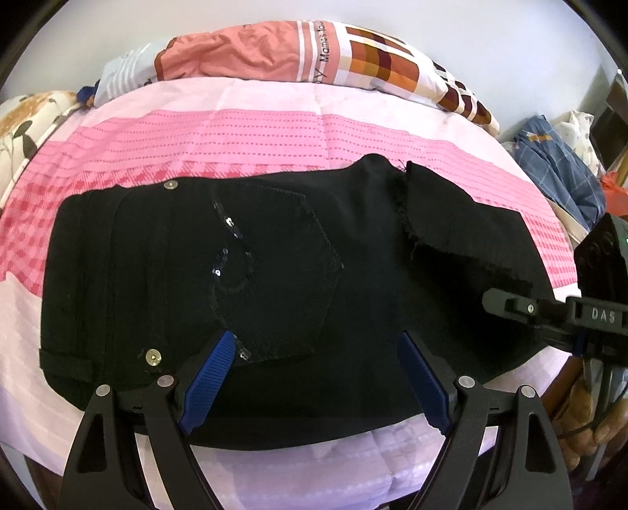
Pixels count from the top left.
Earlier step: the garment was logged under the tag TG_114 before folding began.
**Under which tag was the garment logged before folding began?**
TG_114

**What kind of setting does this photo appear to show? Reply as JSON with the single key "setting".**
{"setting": "bedroom"}

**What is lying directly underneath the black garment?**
A pink and white sheet

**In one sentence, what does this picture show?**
A gripper with blue pads is held over a folded black garment lying on a pink and white patterned sheet, with more bundled fabrics around the edges.

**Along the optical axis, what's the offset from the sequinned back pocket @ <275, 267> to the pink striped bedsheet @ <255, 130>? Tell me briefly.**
Estimated 105 millimetres.

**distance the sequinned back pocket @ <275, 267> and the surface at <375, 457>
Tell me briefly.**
Estimated: 136 millimetres.

